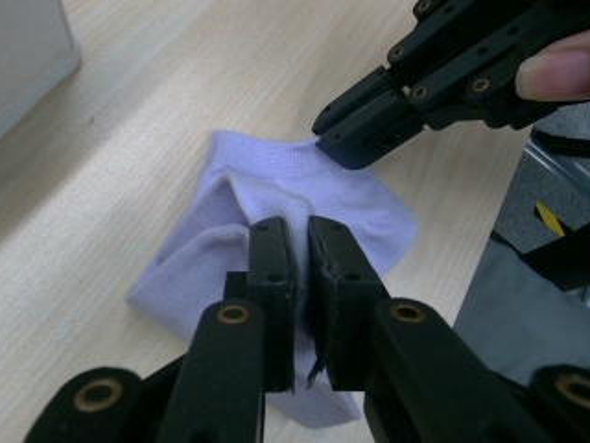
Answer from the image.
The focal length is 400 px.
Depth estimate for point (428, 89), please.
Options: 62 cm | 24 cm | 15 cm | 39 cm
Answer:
15 cm
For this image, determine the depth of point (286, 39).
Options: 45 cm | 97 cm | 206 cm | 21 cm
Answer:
21 cm
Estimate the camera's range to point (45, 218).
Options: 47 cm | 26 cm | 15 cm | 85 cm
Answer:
15 cm
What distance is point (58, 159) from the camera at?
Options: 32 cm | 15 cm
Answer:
15 cm
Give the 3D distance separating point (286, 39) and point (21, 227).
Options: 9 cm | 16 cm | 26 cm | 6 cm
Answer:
16 cm
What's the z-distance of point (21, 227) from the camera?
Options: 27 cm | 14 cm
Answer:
14 cm
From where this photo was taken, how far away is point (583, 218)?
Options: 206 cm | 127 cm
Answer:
127 cm
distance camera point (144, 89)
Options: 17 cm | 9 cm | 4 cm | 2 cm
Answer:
17 cm
